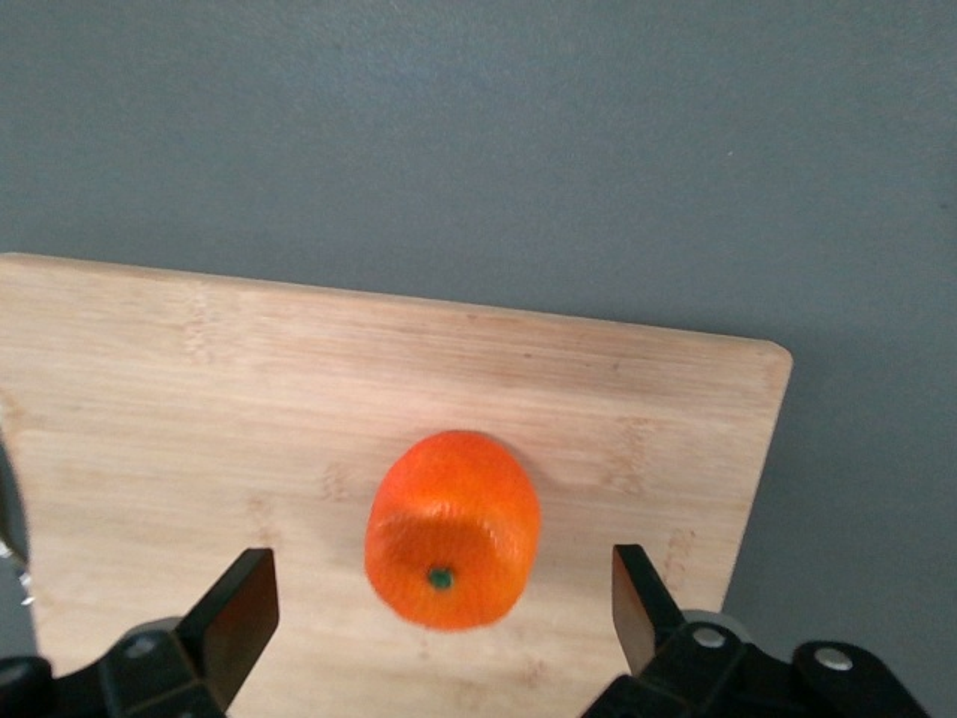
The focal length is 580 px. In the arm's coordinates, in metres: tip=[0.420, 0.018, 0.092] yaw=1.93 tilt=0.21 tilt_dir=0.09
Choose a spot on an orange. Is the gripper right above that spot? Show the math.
Orange: at (453, 527)
Spot straight below the gripper: (458, 517)
Offset right in the image ≈ -0.002 m
Offset up in the image ≈ -0.003 m
Image right, in the arm's axes = (cos(yaw), sin(yaw)) = (cos(1.93), sin(1.93)) = (-0.352, 0.936)
Image up, in the arm's axes = (-sin(yaw), cos(yaw)) = (-0.936, -0.352)
Move = offset right * image right + offset up * image up = -0.002 * (-0.352, 0.936) + (-0.003) * (-0.936, -0.352) = (0.004, -0.001) m
Target = tip + move = (0.420, 0.018) + (0.004, -0.001) = (0.424, 0.017) m
Distance to move = sqrt(0.004^2 + (-0.001)^2) = 0.004 m
Lined up (within 0.02 m)? 0.004 < 0.02, so yes
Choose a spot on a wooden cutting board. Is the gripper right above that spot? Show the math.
Wooden cutting board: at (195, 418)
Spot straight below the gripper: (458, 517)
Offset right in the image ≈ -0.120 m
Offset up in the image ≈ 0.015 m
Image right, in the arm's axes = (cos(yaw), sin(yaw)) = (cos(1.93), sin(1.93)) = (-0.352, 0.936)
Image up, in the arm's axes = (-sin(yaw), cos(yaw)) = (-0.936, -0.352)
Move = offset right * image right + offset up * image up = -0.120 * (-0.352, 0.936) + 0.015 * (-0.936, -0.352) = (0.028, -0.118) m
Target = tip + move = (0.420, 0.018) + (0.028, -0.118) = (0.448, -0.100) m
Distance to move = sqrt(0.028^2 + (-0.118)^2) = 0.121 m
Lined up (within 0.02 m)? 0.121 >= 0.02, so no
